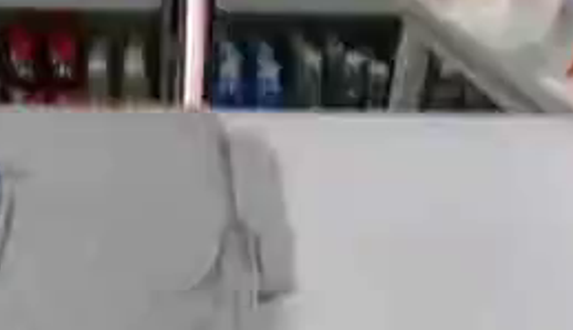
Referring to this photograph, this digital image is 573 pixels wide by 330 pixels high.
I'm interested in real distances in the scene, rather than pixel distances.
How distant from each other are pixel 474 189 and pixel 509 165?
63 mm

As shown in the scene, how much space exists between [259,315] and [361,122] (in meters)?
0.299

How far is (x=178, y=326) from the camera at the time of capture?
38.5cm

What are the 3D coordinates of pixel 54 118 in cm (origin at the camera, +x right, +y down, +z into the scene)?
(-19.7, -3.9, 60.4)

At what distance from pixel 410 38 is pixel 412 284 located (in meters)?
0.865

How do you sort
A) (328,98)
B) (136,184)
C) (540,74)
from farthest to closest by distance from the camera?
(328,98), (540,74), (136,184)

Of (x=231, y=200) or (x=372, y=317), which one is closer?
(x=372, y=317)

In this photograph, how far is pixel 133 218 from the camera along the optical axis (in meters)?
0.476

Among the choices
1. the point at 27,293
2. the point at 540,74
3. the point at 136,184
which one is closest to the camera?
the point at 27,293

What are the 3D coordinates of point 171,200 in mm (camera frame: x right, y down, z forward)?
(-81, 25, 503)

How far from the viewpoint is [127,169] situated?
21.12 inches

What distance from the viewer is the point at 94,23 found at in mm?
1500

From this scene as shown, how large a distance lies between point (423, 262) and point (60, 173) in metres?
0.260

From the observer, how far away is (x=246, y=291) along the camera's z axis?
0.421m

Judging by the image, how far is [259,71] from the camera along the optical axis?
1446 mm

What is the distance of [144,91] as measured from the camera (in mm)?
1404

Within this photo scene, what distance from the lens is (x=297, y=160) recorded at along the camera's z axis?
0.586 meters

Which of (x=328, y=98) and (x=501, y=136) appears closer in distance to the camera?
(x=501, y=136)

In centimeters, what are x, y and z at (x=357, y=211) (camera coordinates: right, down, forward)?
(4.7, 3.3, 52.3)

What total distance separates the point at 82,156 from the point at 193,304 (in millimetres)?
197

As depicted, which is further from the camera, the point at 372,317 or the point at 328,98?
the point at 328,98

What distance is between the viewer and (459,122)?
691 millimetres

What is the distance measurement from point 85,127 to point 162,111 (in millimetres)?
74
